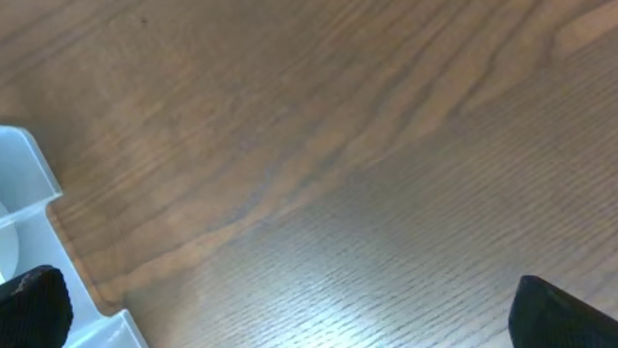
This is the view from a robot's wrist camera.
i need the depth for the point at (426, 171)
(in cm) About 32.5 cm.
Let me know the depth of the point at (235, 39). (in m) Around 0.324 m.
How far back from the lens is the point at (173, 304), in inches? Approximately 14.0 in.
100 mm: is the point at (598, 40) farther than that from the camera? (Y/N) Y.
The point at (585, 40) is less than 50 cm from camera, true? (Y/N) Y.
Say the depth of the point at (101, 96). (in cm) I'd say 33.9 cm.
